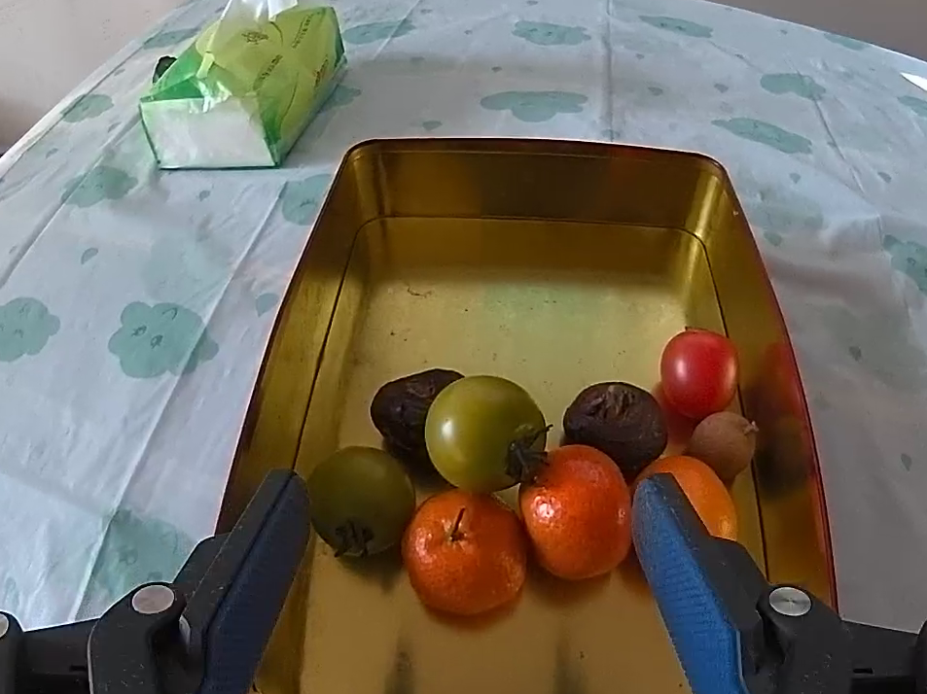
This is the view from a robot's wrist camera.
**Question:** Scanning sideways across the image, starting from which edge, left or right, would the small brown fruit at x=722, y=438 turn up sooner?
A: left
B: right
**Answer:** B: right

**Question:** Which horizontal direction in the image must a gripper holding the small brown fruit at x=722, y=438 go to deliver it to the green tomato at x=484, y=426, left or right?
A: left
B: right
**Answer:** A: left

**Question:** Suppose the green tomato at x=484, y=426 gets towed away from the red tomato at x=695, y=360. Which side of the green tomato at x=484, y=426 is at the back, right or left?
A: left
B: right
**Answer:** B: right

